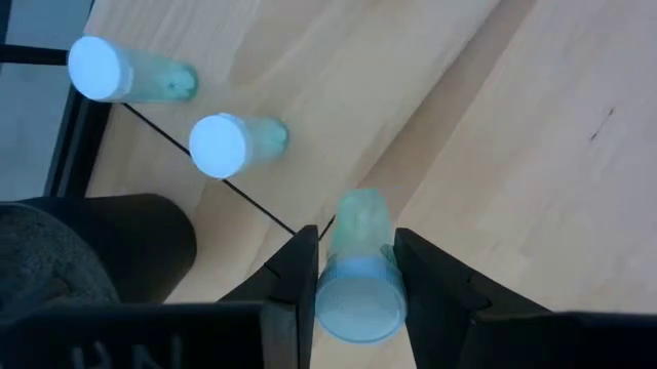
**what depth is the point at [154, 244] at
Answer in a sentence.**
Measured from the camera, the point at [154, 244] is 22.3 cm away.

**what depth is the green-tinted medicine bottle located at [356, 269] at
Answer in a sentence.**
Measured from the camera, the green-tinted medicine bottle located at [356, 269] is 8.4 cm away.

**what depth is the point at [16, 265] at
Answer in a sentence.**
Measured from the camera, the point at [16, 265] is 20.7 cm away.

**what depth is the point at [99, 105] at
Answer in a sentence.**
Measured from the camera, the point at [99, 105] is 25.2 cm away.

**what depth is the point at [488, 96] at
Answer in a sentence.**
Measured from the camera, the point at [488, 96] is 20.9 cm away.

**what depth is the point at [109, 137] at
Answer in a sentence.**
Measured from the camera, the point at [109, 137] is 26.9 cm away.

